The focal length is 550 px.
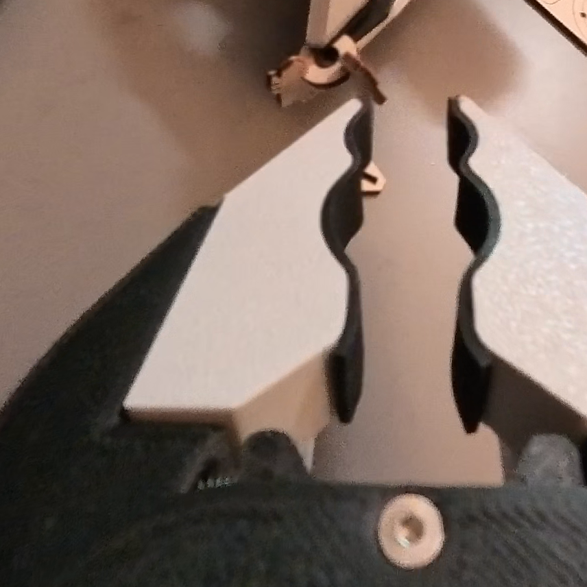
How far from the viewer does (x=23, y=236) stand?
0.622 feet

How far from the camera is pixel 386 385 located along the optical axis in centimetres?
18.1

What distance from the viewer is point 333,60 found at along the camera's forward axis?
5.84 inches

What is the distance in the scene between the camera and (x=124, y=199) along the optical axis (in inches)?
7.60

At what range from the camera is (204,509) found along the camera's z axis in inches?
2.40

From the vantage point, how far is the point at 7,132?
7.78 inches

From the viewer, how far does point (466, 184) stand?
9.7 cm
